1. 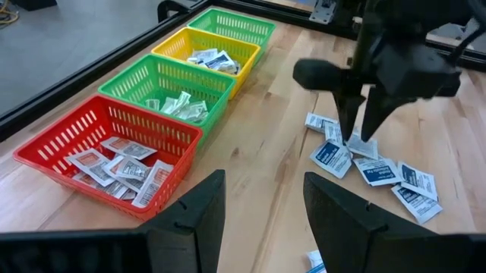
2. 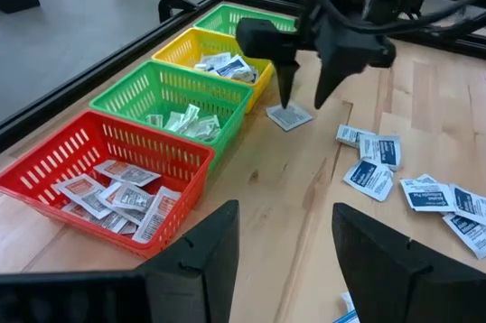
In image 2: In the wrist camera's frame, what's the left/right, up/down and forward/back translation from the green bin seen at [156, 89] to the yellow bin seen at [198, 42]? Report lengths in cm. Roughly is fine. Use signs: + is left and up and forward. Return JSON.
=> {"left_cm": -4, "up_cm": 9, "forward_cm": 7}
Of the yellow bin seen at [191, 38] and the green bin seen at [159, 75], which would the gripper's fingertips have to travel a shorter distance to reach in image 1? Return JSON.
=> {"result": "green bin"}
